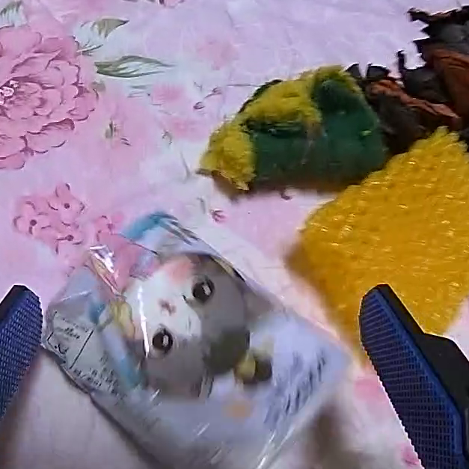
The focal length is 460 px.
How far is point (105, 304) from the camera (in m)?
0.118
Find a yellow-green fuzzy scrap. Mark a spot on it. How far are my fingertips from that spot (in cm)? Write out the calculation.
Where the fingertips would meet: pixel (195, 292), depth ≈ 13.1 cm
Yellow-green fuzzy scrap: pixel (295, 140), depth ≈ 16.3 cm
Ahead = object depth - fingertip depth = 16.3 - 13.1 = 3.2 cm
Right of the fingertips ≈ 3.6 cm
Down from the fingertips ≈ -4.6 cm
Total distance = sqrt(ahead^2 + right^2 + down^2) = sqrt(3.2^2 + 3.6^2 + (-4.6)^2) = 6.7 cm
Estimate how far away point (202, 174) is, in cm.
17.2
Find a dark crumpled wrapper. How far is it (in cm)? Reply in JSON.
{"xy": [460, 72], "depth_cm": 17.3}
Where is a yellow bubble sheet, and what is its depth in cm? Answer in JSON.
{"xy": [408, 244], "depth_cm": 14.5}
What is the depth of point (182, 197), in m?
0.165
